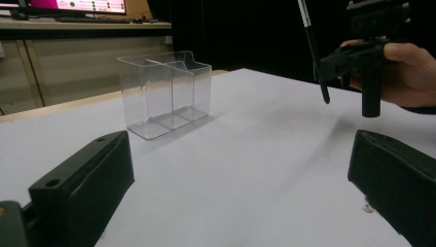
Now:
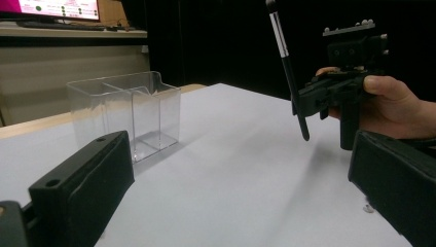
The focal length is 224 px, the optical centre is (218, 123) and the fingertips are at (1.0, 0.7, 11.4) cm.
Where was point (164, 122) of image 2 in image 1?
[196, 98]
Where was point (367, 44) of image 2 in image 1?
[389, 14]
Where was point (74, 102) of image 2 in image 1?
[123, 75]
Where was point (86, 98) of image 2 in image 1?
[136, 69]
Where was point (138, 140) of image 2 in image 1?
[174, 113]
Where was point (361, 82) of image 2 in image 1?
[381, 49]
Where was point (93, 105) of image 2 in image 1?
[141, 76]
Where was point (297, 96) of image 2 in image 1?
[319, 62]
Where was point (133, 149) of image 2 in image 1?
[170, 120]
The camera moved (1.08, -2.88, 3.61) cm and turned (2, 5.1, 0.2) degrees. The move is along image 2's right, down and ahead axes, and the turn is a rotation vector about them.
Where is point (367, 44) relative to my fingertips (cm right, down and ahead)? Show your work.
Same point in image 1: (389, 14)
Lens distortion: small, but there's too little parallax to triangulate reliably
Depth ≈ 26.2 cm
Right of the camera ≈ 17.7 cm
Down from the camera ≈ -9.3 cm
Offset = (right, down, depth) - fingertips = (17.7, -9.3, 26.2) - (1.0, 0.7, 11.4) = (16.7, -10.0, 14.8) cm
If I closed now, would that point be between the fingertips? no
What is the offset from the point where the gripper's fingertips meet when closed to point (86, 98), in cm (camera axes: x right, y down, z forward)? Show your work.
Same point in image 1: (136, 69)
Lens distortion: small
Without the rotation = (136, 69) rotated by (-2, -5.1, -0.2) degrees = (113, 76)
Disparity in x = 113 - 86 = 27 px
Pixels from centre = 113 - 218 = -105 px
Depth = (focal length · move right - pixels from centre · move ahead) / disparity = (224 · 1.08 - (-105) · 3.61) / 27 = (241.92 - (-379.05)) / 27 = 620.97 / 27 = 23.0 cm
Right of the camera = (x - centre x) · depth / focal length = (86 - 218) · 23.0 / 224 = -13.6 cm
Down from the camera = (y - centre y) · depth / focal length = (98 - 123) · 23.0 / 224 = -2.6 cm
Offset = (right, down, depth) - fingertips = (-13.6, -2.6, 23.0) - (1.0, 0.7, 11.4) = (-14.6, -3.3, 11.6) cm
If I closed now, would that point be between the fingertips? no
